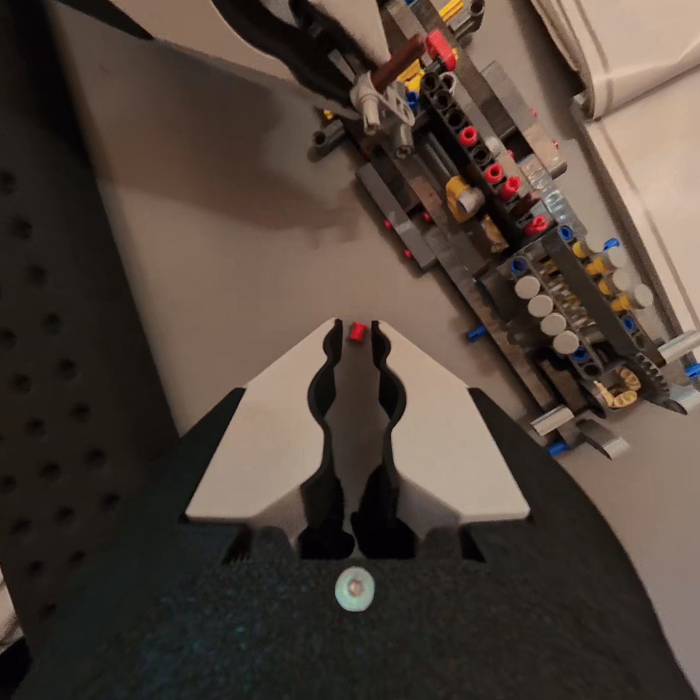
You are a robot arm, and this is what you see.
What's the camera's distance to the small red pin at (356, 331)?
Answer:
About 15.6 cm from the camera.
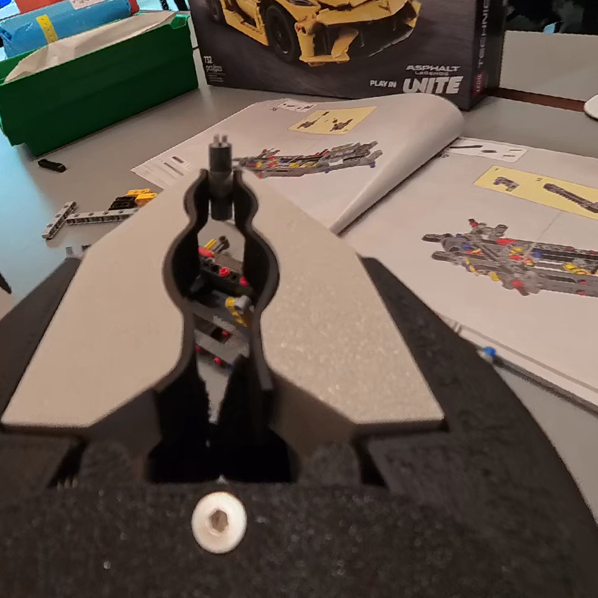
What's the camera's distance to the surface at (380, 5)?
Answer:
About 39.1 cm from the camera.
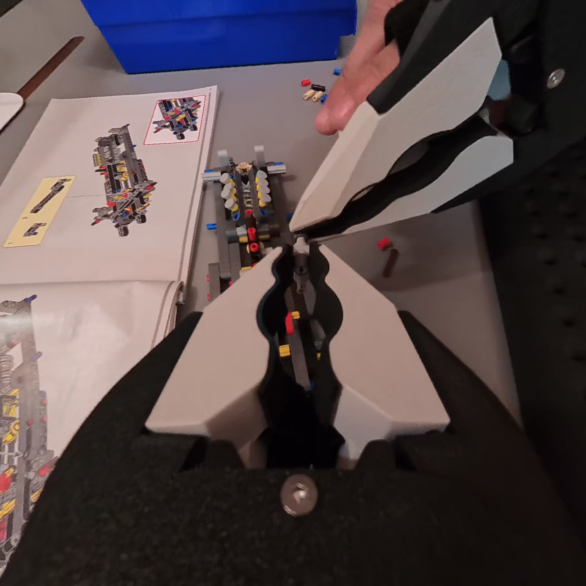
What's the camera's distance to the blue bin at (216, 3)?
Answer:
About 31.0 cm from the camera.
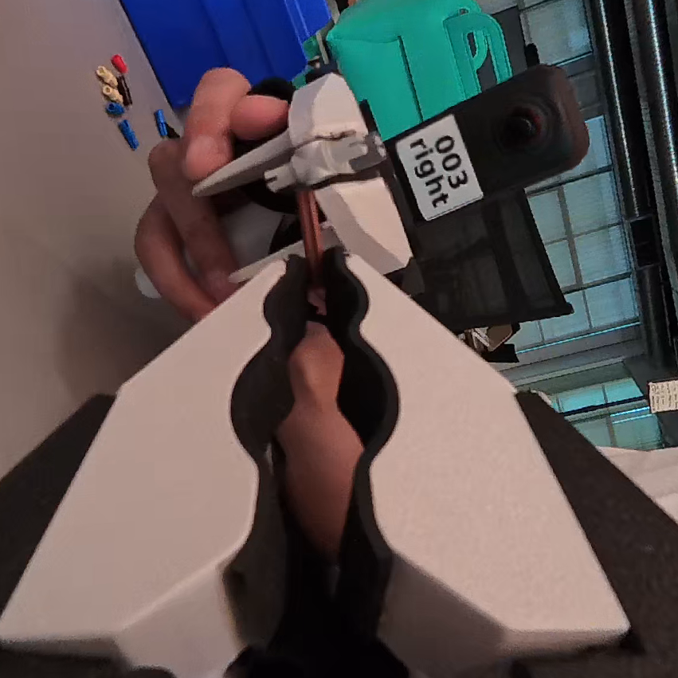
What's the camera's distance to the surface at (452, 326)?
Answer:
About 126.8 cm from the camera.
